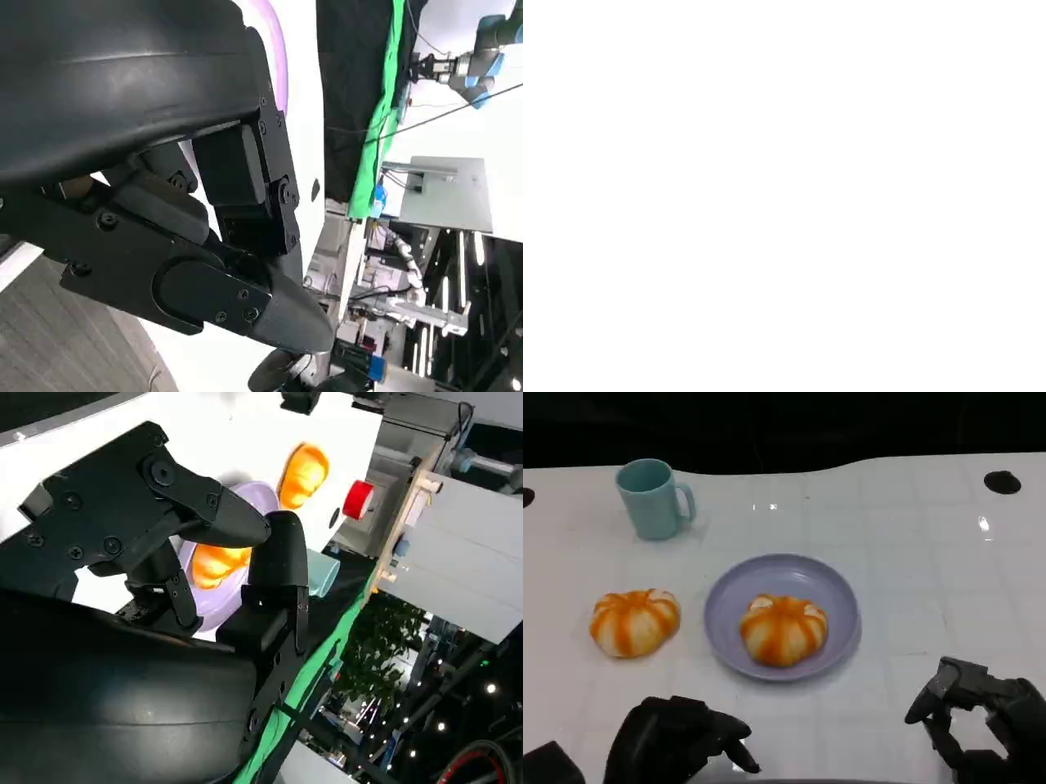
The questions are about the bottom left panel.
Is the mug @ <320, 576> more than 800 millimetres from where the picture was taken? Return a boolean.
false
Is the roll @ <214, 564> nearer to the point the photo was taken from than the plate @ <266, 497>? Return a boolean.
true
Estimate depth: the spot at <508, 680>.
approx. 375.7 centimetres
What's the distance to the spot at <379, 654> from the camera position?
approx. 392.0 centimetres
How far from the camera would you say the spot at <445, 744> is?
approx. 433.4 centimetres
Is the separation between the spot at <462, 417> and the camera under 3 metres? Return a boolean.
true
